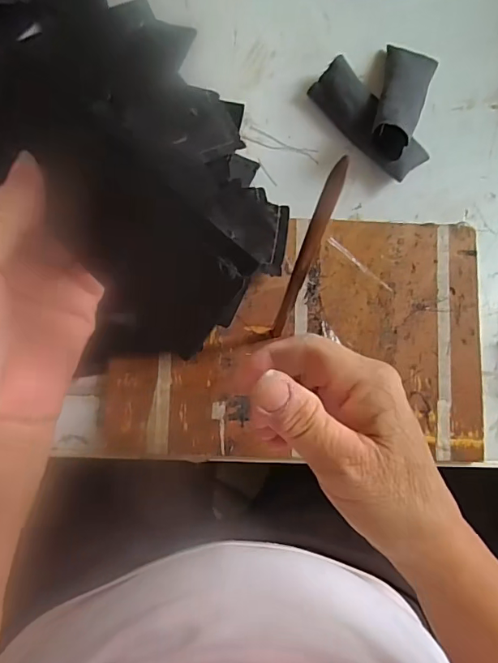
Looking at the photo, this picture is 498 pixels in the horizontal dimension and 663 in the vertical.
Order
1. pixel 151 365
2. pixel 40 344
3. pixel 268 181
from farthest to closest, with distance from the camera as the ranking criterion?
1. pixel 268 181
2. pixel 151 365
3. pixel 40 344

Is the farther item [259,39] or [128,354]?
[259,39]

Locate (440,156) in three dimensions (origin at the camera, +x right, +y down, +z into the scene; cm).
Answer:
(15.5, -14.2, 38.2)

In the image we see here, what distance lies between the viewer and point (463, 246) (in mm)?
361

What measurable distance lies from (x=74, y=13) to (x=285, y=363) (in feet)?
1.19

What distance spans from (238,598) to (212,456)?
0.09 m

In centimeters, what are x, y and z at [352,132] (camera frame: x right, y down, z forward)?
(8.2, -15.8, 37.4)

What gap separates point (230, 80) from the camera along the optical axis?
387mm

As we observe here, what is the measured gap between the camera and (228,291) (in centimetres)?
33.6

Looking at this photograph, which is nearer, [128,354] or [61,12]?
[128,354]

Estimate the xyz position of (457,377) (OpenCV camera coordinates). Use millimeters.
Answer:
(153, 34, 345)

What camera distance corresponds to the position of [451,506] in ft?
0.65

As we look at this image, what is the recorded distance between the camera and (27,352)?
0.575ft

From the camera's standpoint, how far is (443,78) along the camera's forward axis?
39.6cm

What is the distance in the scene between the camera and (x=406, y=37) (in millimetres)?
403

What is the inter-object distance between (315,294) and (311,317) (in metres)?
0.02

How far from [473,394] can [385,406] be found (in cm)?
18.6

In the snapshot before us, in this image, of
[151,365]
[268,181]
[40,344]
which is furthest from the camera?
[268,181]

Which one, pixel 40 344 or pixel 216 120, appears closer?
pixel 40 344

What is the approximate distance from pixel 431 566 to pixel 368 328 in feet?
0.60

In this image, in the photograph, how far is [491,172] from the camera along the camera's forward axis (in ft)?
1.26

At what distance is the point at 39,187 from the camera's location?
0.18 meters

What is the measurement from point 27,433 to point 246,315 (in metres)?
0.20
